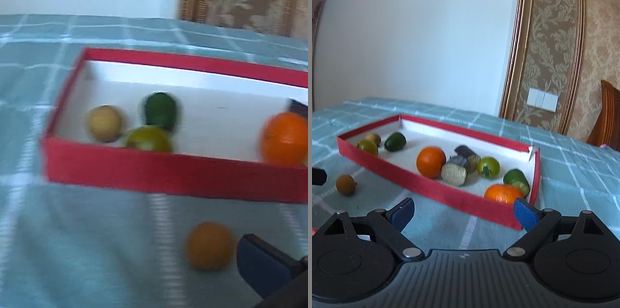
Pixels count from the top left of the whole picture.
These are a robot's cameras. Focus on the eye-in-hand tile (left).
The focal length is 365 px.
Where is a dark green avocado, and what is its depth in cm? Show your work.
Position in the image: (160, 111)
Opposite edges: (143, 103), (178, 118)
Apparent size = sqrt((178 - 143)^2 + (118 - 103)^2) = 38 px
Physical size: about 2.9 cm
Distance = focal length * physical size / apparent size = 365 * 2.9 / 38 = 27.9 cm
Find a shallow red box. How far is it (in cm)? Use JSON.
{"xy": [225, 184], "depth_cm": 22.2}
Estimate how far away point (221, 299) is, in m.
0.165
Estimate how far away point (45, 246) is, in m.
0.190
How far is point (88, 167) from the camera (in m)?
0.224
